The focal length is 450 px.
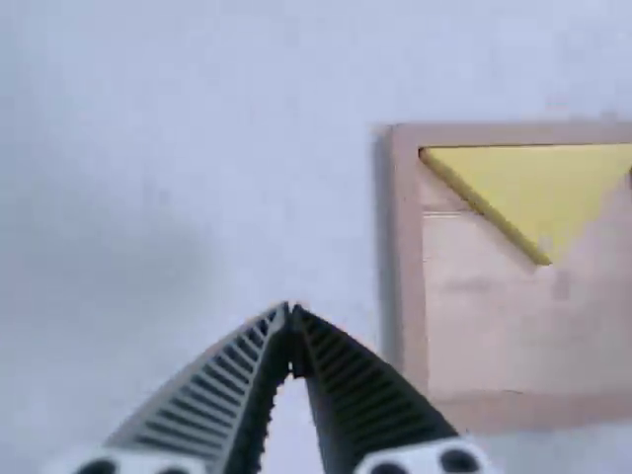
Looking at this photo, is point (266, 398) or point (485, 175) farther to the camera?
point (485, 175)

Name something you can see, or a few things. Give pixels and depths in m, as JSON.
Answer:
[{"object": "yellow triangle", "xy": [533, 193], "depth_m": 0.172}]

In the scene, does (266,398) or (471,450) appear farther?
(266,398)

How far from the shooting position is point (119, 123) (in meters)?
0.169

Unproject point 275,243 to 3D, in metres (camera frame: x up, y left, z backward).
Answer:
(-0.004, 0.012, -0.170)

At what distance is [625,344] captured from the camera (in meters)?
0.177

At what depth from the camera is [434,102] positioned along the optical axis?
0.580 ft

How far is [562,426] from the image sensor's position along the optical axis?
17.3 centimetres

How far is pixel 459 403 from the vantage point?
17.2 centimetres

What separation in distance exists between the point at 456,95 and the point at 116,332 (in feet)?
0.519

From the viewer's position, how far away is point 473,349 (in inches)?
6.80

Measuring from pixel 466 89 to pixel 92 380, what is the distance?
180 mm

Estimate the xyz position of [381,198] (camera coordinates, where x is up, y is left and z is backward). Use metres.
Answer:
(0.013, -0.029, -0.173)

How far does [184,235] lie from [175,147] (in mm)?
33

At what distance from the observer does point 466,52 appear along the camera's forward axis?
0.178 meters

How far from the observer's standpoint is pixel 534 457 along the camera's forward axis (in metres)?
0.176

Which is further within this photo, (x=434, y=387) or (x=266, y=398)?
(x=434, y=387)

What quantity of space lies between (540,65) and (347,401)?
0.158m
